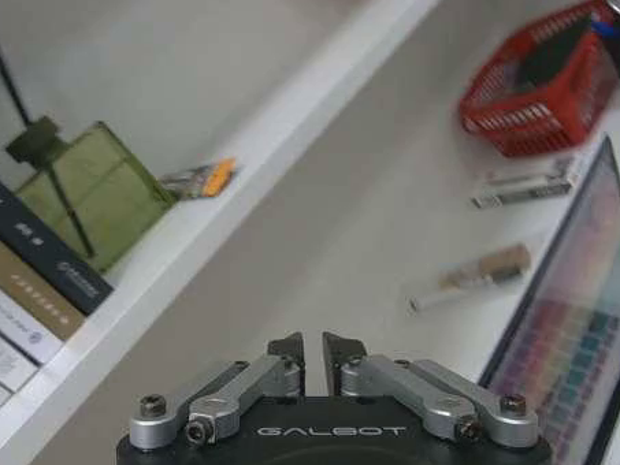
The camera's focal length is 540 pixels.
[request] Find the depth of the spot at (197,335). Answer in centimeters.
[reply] 58.3
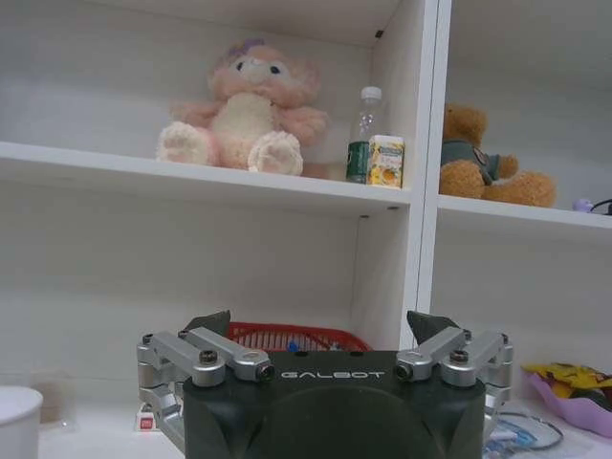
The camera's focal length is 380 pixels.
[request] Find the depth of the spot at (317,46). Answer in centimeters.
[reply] 72.2
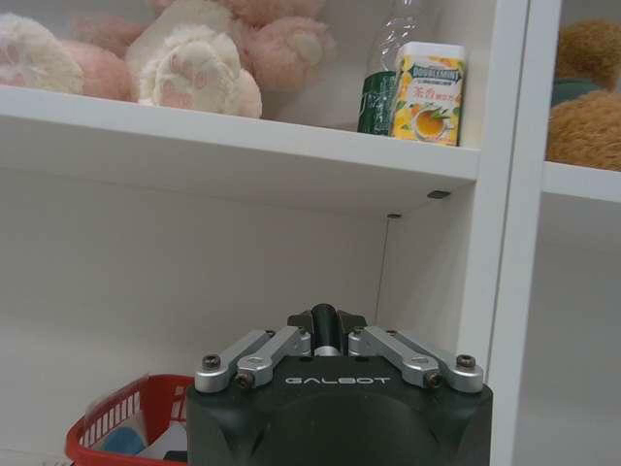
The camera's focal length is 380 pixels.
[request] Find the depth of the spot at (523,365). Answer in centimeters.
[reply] 44.4
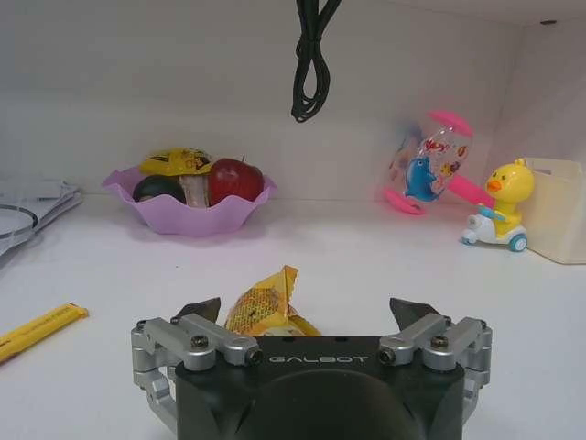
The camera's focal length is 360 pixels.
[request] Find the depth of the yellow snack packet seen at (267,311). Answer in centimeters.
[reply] 23.0
